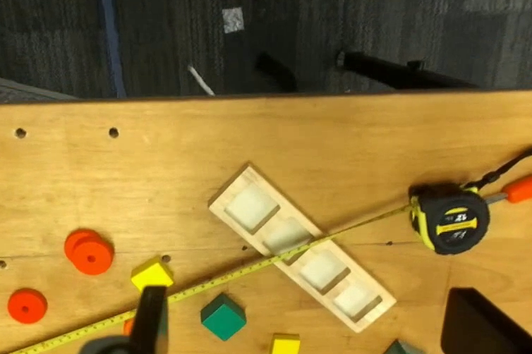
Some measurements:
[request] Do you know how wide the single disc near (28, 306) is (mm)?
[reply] 39 mm
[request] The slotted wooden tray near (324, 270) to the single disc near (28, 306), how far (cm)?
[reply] 29.5 cm
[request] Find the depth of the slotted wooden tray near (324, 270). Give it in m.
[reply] 0.516 m
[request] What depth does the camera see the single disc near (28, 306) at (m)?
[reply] 0.509 m
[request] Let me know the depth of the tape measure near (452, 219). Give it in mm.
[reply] 467 mm
